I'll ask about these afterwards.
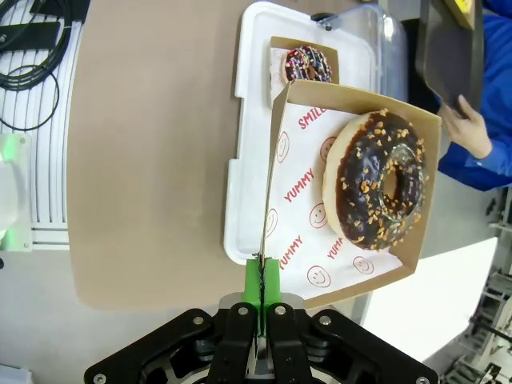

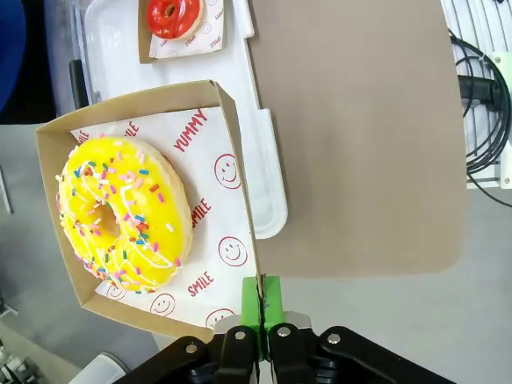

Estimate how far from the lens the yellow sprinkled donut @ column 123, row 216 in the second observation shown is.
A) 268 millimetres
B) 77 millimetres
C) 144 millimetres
C) 144 millimetres

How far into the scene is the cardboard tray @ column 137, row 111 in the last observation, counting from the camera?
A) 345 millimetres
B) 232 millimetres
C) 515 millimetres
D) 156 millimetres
D) 156 millimetres

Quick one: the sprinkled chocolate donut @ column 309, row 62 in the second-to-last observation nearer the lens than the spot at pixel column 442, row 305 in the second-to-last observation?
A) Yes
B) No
A) Yes

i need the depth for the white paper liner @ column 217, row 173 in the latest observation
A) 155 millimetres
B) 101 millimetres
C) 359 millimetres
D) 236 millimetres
A) 155 millimetres

